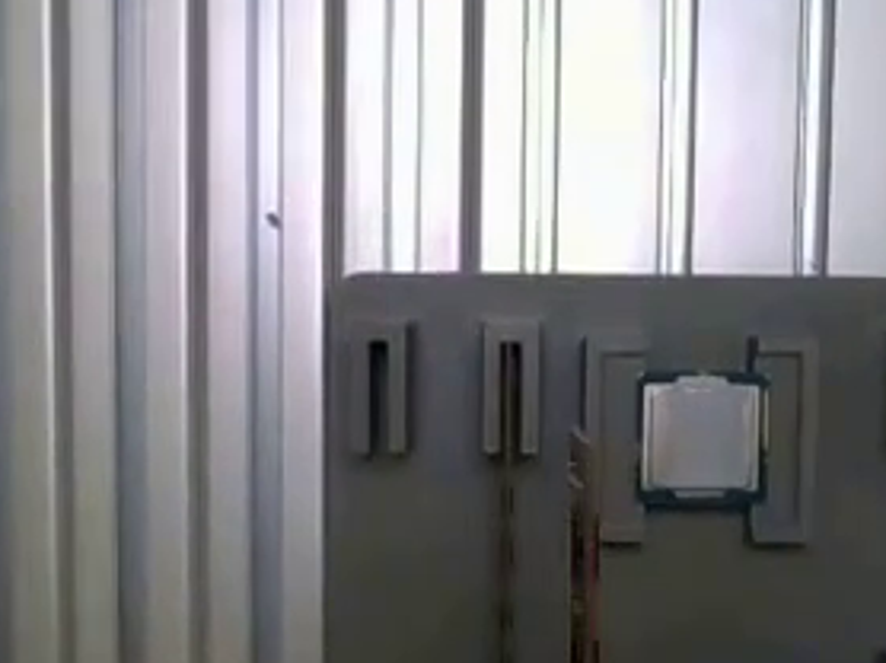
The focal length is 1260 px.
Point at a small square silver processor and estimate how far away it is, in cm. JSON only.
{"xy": [702, 419], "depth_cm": 34.9}
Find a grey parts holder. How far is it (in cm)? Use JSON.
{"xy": [747, 619], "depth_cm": 36.4}
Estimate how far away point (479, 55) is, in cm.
36.0
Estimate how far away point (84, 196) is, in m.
0.364
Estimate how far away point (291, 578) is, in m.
0.372
